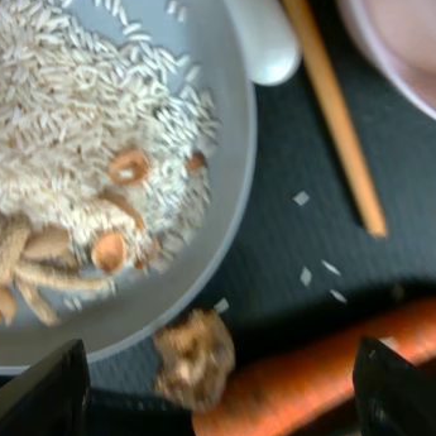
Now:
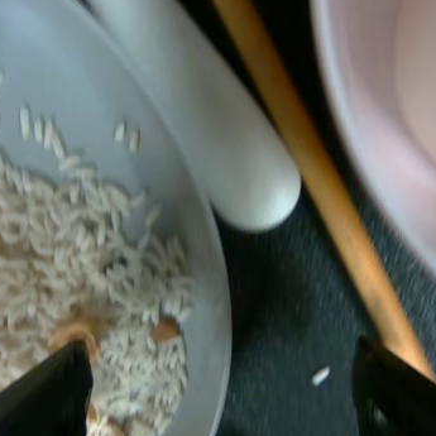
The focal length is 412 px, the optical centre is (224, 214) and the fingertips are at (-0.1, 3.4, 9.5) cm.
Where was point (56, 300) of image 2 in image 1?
[116, 135]
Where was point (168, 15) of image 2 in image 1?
out of view
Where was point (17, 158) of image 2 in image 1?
[87, 24]
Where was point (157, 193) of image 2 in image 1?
[195, 57]
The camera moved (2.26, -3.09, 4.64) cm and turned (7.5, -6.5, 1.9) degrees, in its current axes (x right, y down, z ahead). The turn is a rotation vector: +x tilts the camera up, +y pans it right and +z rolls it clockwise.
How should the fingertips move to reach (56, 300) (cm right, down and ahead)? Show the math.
Same point in image 1: (116, 135)
Lens distortion: small
Without the rotation = (116, 135) rotated by (-7.5, 6.5, -1.9) degrees = (164, 194)
Shift in x = 164 - 56 = 108 px
Pixels from centre = 164 - 224 = -60 px
Depth = (focal length * move right - pixels from centre * move ahead) / shift = (412 * 2.26 - (-60) * 4.64) / 108 = (931.12 - (-278.4)) / 108 = 1209.52 / 108 = 11.2 cm
Right of the camera = (x - centre x) * depth / focal length = (56 - 224) * 11.2 / 412 = -4.6 cm
Down from the camera = (y - centre y) * depth / focal length = (300 - 214) * 11.2 / 412 = 2.3 cm
Offset = (right, down, depth) - fingertips = (-4.6, 2.3, 11.2) - (-0.1, 3.4, 9.5) = (-4.5, -1.1, 1.7) cm
If I closed now, would that point be between the fingertips? no
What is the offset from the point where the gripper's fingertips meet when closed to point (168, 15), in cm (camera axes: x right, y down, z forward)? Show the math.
Same point in image 1: out of view, so can't triangulate
Estimated depth ~ 9.1 cm
Right of the camera = (x - centre x) * depth / focal length = (168 - 224) * 9.1 / 412 = -1.2 cm
Down from the camera = (y - centre y) * depth / focal length = (15 - 214) * 9.1 / 412 = -4.4 cm
Offset = (right, down, depth) - fingertips = (-1.2, -4.4, 9.1) - (-0.1, 3.4, 9.5) = (-1.1, -7.8, -0.4) cm
If I closed now, would that point be between the fingertips? no
